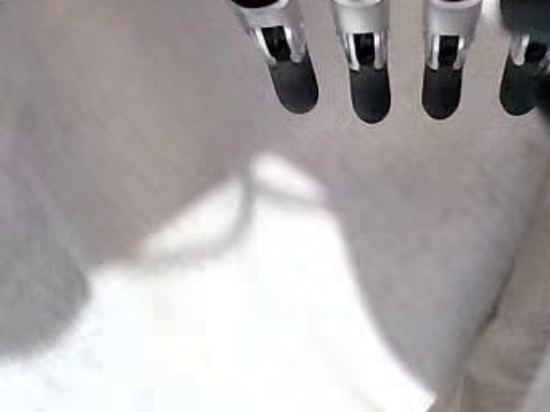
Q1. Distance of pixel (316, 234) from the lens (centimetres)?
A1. 23.1 centimetres

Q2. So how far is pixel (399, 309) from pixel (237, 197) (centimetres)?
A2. 9.5 centimetres

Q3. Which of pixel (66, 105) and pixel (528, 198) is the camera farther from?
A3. pixel (66, 105)

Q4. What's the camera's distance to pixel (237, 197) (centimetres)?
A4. 25.1 centimetres

